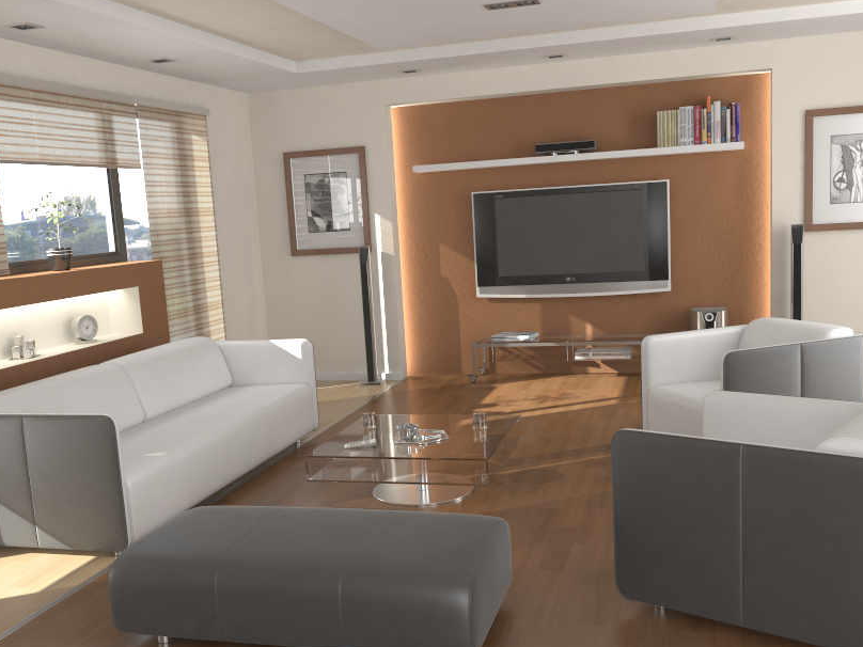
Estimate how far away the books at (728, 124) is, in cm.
726.4
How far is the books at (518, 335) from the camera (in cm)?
784.0
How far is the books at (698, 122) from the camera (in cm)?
732.3
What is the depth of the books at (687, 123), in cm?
734.9
